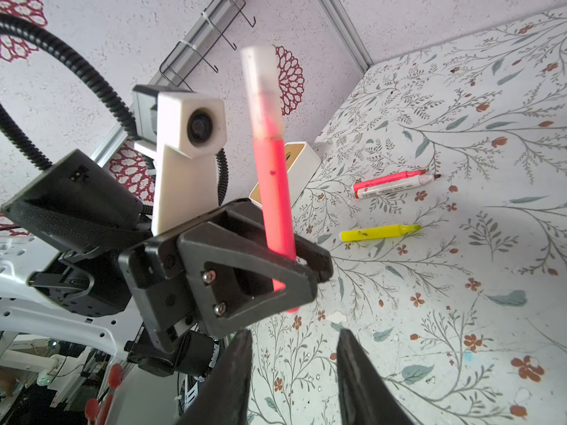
Prompt: If you measured from the camera, would the translucent cap at <262, 88> or the spot at pixel <191, 322> be closer?
Response: The translucent cap at <262, 88> is closer.

Prompt: Could you check which is nearer to the camera, the spot at pixel <147, 195> or the spot at pixel <537, 385>?
Response: The spot at pixel <537, 385>, by the look of it.

Prompt: Is the gap between the camera and the spot at pixel <360, 316> smaller than 20 centimetres?
Response: nope

Prompt: Using depth, how far is the spot at pixel <537, 385> from the translucent cap at <262, 88> (centimeters)? Round it.
Response: They're about 27 centimetres apart.

Prompt: Estimate the camera's range to the spot at pixel <200, 162>. Give it in centimeters. Round it.
Response: Maybe 15 centimetres.

Prompt: How much distance separates the camera from the spot at pixel <220, 284> (centimeters)? Round it.
Response: Its depth is about 15 centimetres.

Prompt: How far into the scene is the spot at pixel <299, 332>, counting from the camera (centimeters)? Round it.
Response: 35 centimetres from the camera.

Prompt: Give the 3D distance separating the spot at pixel <200, 162> and the spot at pixel <360, 316>. Give it in centimeters. Round it.
Response: ~26 centimetres

